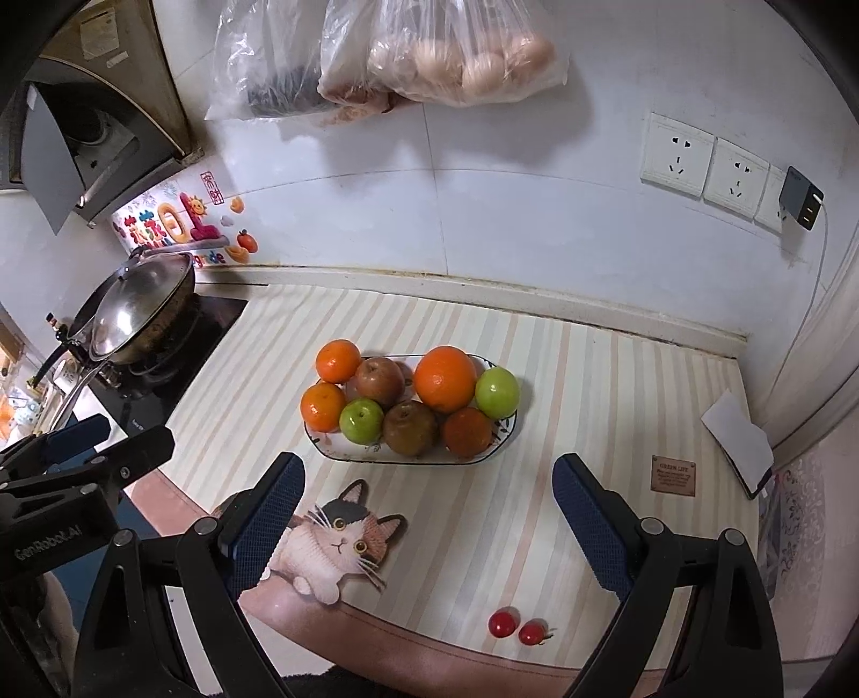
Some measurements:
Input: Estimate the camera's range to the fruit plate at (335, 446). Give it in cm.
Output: 40.2 centimetres
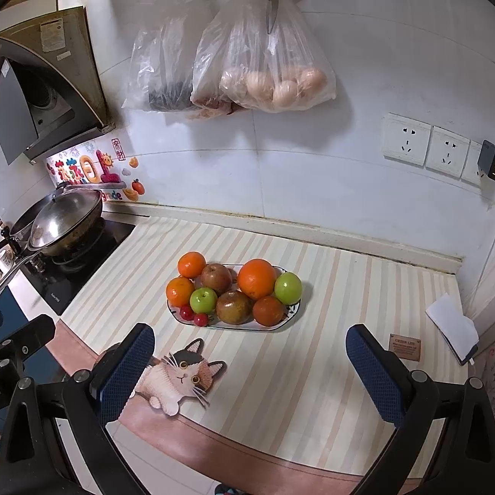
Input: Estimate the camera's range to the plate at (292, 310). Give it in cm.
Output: 43.3 centimetres
